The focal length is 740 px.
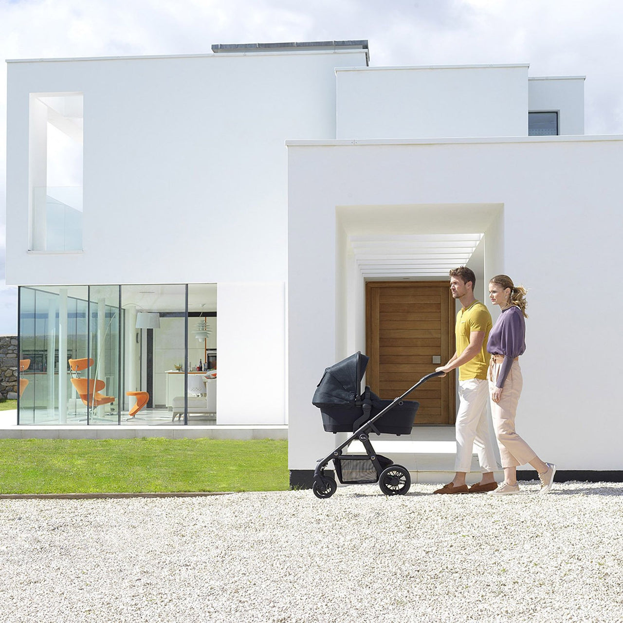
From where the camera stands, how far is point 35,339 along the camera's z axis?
48.0 ft

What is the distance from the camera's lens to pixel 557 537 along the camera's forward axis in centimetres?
507

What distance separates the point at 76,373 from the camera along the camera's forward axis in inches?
572

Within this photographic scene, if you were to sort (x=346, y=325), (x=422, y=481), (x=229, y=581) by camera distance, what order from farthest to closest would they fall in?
(x=346, y=325)
(x=422, y=481)
(x=229, y=581)

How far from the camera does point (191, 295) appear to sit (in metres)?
14.3

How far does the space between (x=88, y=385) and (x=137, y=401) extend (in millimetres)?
1027

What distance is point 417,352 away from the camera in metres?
14.0

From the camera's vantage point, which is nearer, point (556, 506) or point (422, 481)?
point (556, 506)

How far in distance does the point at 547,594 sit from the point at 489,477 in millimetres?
2581

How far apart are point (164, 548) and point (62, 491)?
2843 mm

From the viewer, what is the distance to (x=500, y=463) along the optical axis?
310 inches

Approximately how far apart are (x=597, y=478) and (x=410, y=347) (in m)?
6.85

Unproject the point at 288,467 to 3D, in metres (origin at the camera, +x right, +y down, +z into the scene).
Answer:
(-0.23, 1.58, 7.53)

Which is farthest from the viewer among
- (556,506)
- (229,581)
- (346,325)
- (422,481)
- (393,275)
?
(393,275)

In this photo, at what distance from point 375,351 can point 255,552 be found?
9.07 metres

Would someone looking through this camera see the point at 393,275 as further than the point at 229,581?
Yes

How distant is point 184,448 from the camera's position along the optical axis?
11453 millimetres

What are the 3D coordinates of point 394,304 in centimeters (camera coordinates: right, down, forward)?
(158, -12, 1401)

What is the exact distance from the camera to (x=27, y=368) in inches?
576

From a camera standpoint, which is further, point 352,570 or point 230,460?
point 230,460

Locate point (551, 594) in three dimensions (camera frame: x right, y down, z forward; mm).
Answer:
(1358, 1600, 4199)

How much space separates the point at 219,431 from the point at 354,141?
7.06 metres

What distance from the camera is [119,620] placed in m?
3.93
